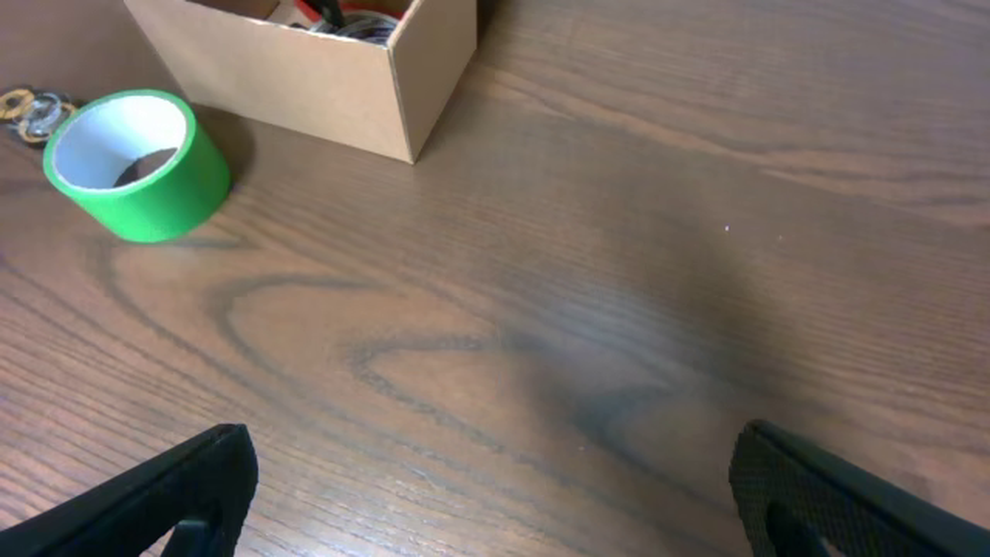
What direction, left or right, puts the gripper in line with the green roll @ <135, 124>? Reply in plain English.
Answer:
Left, that's it.
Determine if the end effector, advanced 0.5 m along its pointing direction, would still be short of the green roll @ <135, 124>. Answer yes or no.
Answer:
no
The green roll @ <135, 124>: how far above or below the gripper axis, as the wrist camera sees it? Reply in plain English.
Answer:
I'd say 0.025 m up.
